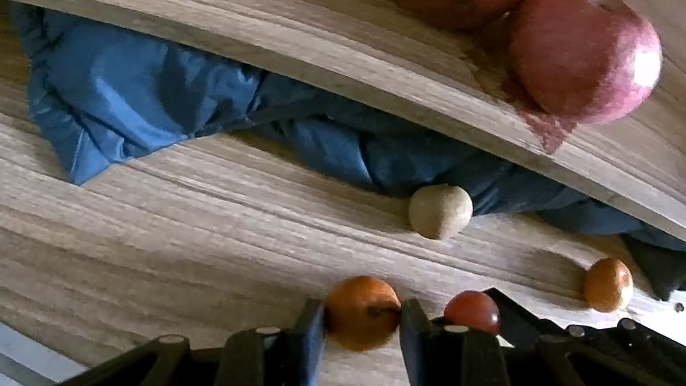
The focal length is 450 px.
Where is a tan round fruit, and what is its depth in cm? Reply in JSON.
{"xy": [439, 210], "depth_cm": 20.1}
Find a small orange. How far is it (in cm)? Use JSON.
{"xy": [363, 311], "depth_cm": 15.0}
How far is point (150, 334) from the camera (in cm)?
15.6
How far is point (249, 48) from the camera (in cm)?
14.7
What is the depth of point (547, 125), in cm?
18.1
